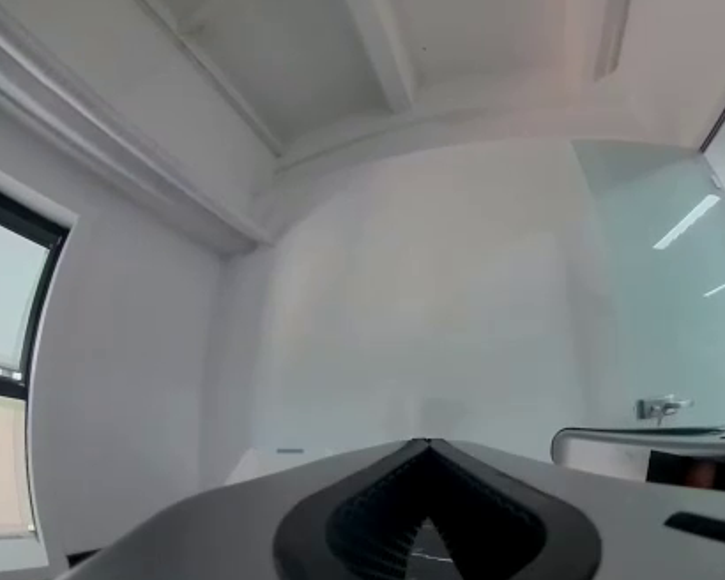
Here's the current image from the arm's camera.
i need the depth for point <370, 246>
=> 1.44 m
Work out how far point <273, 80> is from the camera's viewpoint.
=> 1.89 m
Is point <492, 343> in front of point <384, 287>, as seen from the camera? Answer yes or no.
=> yes
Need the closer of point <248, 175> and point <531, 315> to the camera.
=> point <531, 315>
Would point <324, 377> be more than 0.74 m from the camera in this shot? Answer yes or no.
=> yes
